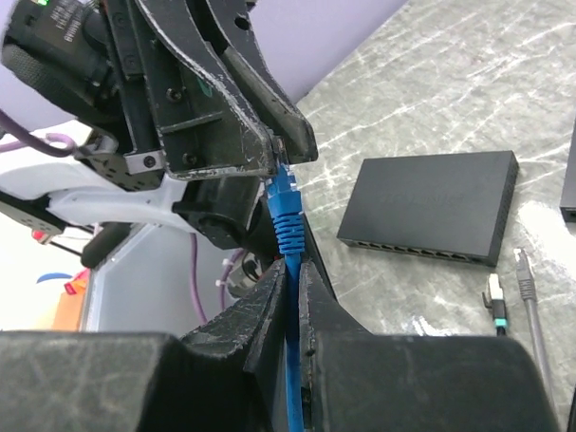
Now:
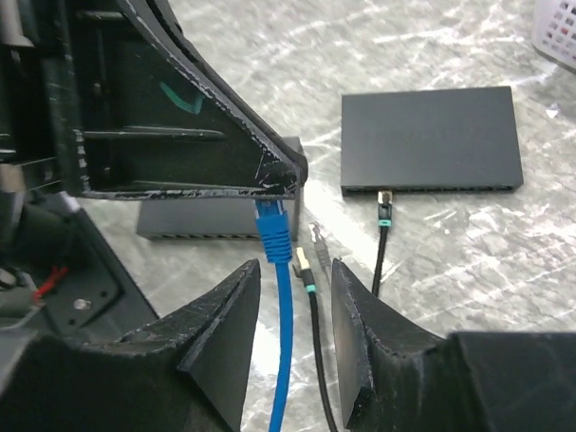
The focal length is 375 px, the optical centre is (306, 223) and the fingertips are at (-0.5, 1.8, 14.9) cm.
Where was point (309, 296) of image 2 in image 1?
[497, 331]
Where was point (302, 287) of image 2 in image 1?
[491, 319]
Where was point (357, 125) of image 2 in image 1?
out of view
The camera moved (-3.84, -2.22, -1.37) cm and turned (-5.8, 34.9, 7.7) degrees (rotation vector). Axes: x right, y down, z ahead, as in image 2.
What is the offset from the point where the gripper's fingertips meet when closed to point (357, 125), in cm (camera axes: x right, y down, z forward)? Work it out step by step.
Same point in image 1: out of view, so can't triangulate
Depth by eye: about 36.0 cm
Right of the camera = (x - centre x) * depth / focal length = (357 - 306) * 36.0 / 375 = 4.9 cm
Down from the camera = (y - centre y) * depth / focal length = (125 - 223) * 36.0 / 375 = -9.4 cm
Offset = (right, down, depth) - fingertips = (4.9, -9.4, 36.0) - (-0.5, 1.8, 14.9) = (5.4, -11.2, 21.1) cm
Is that point where the fingertips would close? no
